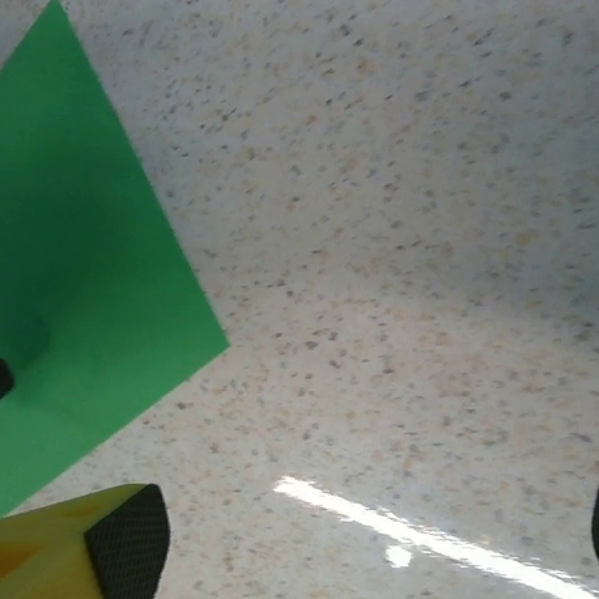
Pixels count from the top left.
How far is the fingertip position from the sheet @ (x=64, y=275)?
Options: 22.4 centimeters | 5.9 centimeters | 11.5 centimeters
22.4 centimeters
